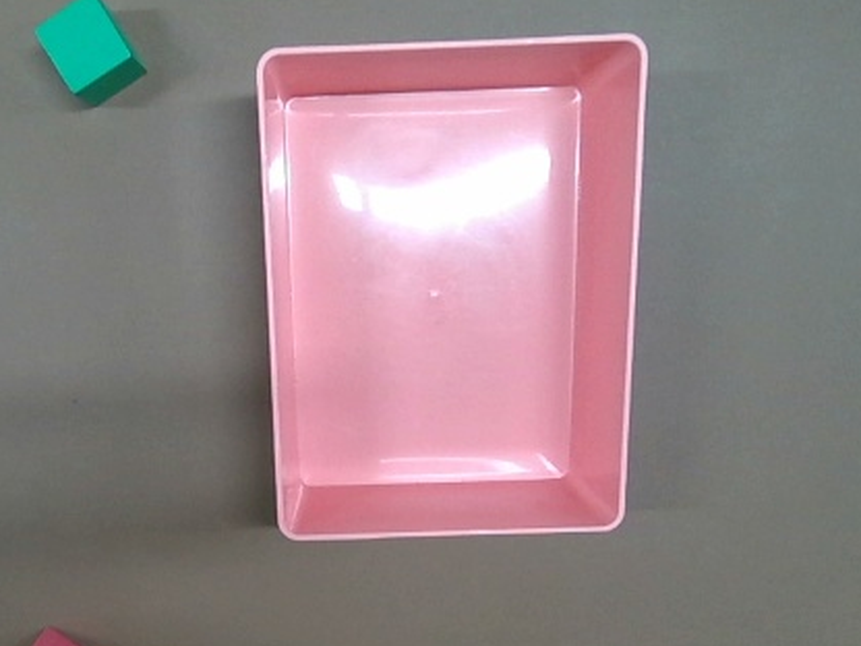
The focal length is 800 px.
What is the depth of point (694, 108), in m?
0.583
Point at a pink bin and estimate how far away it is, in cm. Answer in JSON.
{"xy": [452, 183], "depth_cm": 59.9}
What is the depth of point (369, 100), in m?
0.586
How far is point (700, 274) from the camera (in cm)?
61.1
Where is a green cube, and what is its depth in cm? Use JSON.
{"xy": [85, 42], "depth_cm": 53.7}
